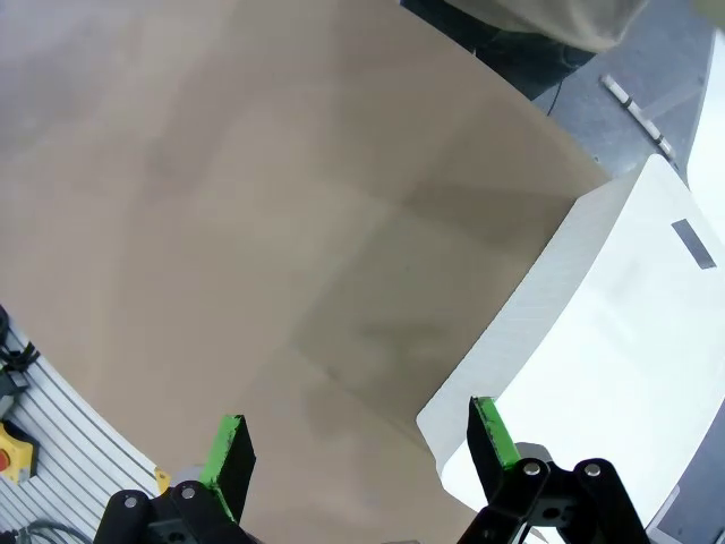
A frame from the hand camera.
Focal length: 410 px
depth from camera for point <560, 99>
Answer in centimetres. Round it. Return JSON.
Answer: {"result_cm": 103}
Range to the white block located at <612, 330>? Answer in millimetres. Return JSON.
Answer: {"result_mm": 309}
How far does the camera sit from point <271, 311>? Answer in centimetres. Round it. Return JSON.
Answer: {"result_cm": 41}
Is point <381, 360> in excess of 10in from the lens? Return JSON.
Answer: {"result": true}
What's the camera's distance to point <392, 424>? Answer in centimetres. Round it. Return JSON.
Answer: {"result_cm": 40}
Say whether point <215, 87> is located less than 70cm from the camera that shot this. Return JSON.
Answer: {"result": true}
